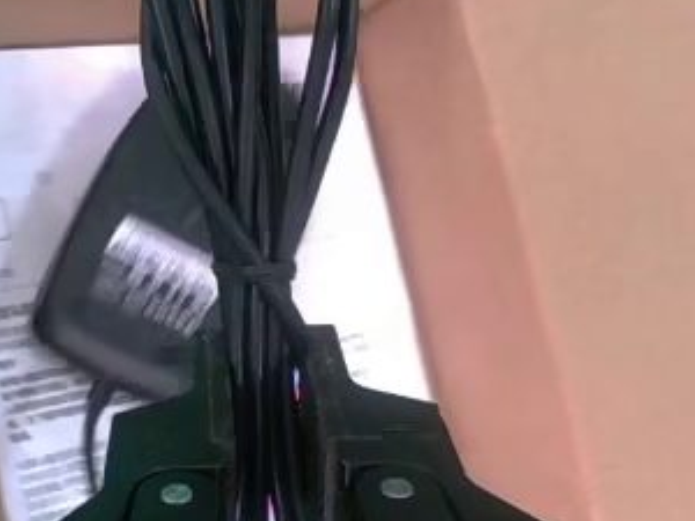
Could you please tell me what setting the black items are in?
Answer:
Inside a cardboard box, on printed paper
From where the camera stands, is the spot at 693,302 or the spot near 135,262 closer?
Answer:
spot near 135,262
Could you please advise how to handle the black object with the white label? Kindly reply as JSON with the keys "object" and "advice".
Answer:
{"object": "black object with a white label", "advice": "Grip the body gently, and avoid pulling on any cord or scraping the label."}
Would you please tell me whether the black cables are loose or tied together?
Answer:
The black cables are tied together in a bundle.
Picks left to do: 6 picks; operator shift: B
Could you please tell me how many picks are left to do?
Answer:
6 picks
